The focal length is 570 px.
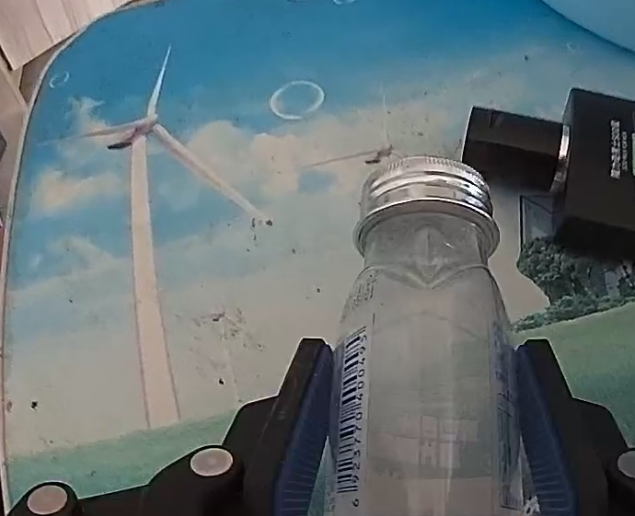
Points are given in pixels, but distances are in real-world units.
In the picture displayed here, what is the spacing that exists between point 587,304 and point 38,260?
0.183 m

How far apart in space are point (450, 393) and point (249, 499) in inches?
1.48

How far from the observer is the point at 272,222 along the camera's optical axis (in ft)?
0.598

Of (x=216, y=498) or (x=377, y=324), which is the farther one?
(x=377, y=324)

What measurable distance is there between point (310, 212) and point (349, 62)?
7.6 centimetres

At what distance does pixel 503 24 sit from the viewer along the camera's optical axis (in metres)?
0.226

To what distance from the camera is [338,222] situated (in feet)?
0.588

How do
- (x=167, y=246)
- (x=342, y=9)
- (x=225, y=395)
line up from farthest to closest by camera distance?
(x=342, y=9) > (x=167, y=246) > (x=225, y=395)

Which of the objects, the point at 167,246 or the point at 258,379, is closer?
the point at 258,379

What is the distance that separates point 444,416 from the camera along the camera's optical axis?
8.8 cm

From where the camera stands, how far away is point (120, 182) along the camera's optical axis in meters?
0.199

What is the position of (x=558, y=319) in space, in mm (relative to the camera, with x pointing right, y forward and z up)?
(69, 153, -19)

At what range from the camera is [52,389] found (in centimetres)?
16.0

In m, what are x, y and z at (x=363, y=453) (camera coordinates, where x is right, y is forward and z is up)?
(0.007, 0.089, -0.032)

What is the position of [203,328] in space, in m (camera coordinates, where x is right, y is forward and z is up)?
(-0.034, 0.166, -0.021)

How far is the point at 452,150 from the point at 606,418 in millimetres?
125

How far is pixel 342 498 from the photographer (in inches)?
3.50

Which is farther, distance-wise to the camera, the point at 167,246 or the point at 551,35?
the point at 551,35

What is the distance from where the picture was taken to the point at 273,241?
0.585 feet

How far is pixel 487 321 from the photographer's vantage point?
0.334 ft

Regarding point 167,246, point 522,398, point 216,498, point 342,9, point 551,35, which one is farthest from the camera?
point 342,9

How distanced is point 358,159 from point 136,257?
82mm

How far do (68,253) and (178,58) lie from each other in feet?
0.332
